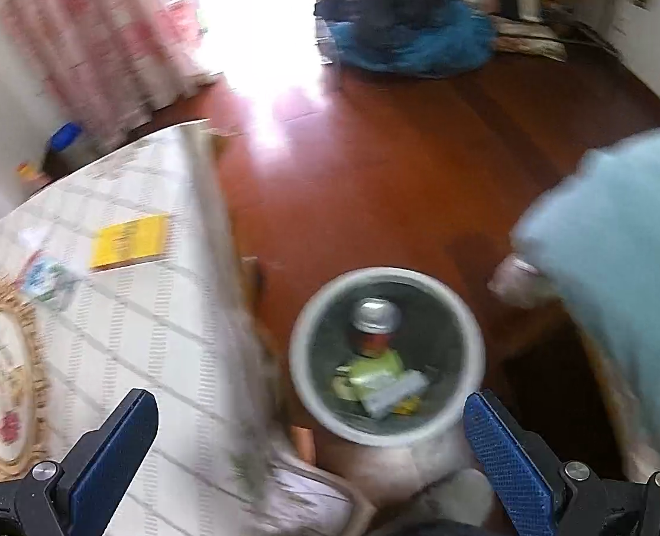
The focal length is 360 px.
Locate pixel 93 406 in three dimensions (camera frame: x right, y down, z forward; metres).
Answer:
(-0.238, 0.138, 0.293)

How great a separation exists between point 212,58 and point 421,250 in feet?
4.168

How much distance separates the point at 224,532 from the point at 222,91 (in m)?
1.358

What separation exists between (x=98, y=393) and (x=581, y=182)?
0.536 meters

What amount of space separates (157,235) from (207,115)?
3.166 feet

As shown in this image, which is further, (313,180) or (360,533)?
(313,180)

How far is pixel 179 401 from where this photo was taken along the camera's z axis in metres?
0.293

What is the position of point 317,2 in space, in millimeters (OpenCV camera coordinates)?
(-29, -983, 1087)

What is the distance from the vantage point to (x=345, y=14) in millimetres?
1016

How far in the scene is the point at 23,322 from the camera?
0.346 m

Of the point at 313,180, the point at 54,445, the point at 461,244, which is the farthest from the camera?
the point at 313,180

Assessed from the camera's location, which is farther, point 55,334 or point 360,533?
point 360,533

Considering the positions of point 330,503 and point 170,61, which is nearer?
point 330,503

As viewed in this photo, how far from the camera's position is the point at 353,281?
51.2cm

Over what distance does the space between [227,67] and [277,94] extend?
361 mm

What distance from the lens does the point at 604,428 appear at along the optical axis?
1.923 ft

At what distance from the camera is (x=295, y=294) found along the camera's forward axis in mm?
809

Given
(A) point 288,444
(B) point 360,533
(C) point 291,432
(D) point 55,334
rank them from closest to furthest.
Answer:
(D) point 55,334, (B) point 360,533, (A) point 288,444, (C) point 291,432

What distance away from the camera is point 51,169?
1086mm

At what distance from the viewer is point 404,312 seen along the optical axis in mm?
565

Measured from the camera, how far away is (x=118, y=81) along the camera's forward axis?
1018 mm

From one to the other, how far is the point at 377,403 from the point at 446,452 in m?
0.212

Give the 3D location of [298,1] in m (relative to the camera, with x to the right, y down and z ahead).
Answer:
(-0.146, -1.469, 1.613)
